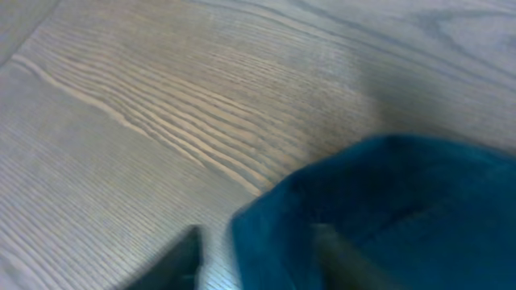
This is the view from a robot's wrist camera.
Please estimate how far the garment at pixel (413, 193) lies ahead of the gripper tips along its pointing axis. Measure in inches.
4.5in

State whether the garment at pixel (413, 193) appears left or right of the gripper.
Right

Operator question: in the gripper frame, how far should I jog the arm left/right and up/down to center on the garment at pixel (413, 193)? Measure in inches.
Right by 5.2in, then down by 2.5in

